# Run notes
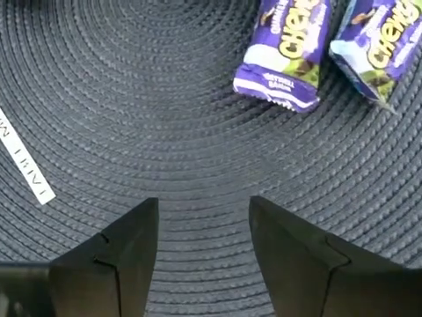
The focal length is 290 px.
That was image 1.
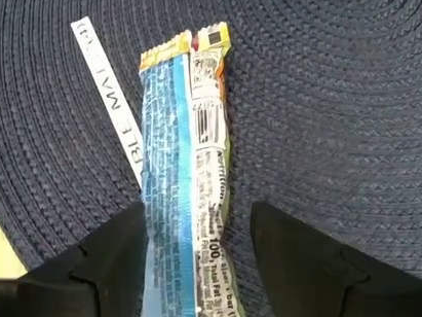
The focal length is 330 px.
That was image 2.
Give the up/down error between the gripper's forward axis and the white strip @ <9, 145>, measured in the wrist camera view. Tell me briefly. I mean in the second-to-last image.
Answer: Go 0.4 in up.
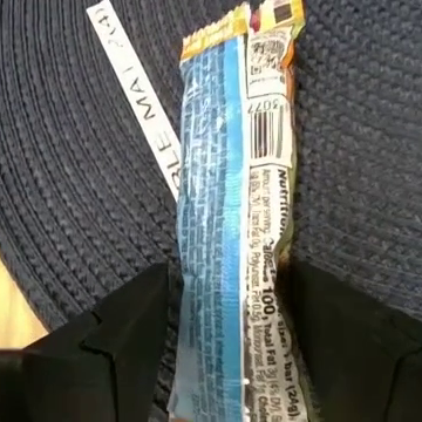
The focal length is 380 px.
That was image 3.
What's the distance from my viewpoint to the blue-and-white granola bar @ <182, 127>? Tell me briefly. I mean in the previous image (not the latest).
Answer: Depth: 5.2 in.
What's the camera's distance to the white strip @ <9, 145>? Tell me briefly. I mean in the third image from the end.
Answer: 6.3 in.
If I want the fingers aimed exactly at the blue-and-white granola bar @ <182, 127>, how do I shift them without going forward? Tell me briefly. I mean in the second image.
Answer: Adjust 0.2 in left and 0.9 in up.
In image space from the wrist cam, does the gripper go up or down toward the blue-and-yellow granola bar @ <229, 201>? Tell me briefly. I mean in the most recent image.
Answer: Up, toward the blue-and-yellow granola bar @ <229, 201>.
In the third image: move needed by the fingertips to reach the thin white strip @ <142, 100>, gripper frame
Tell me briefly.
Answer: Should be 1.1 in left, 1.9 in up and 1.6 in forward.
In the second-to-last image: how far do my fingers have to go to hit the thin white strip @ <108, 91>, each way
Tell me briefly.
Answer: It needs 1.5 in left, 1.3 in up and 2.2 in forward.
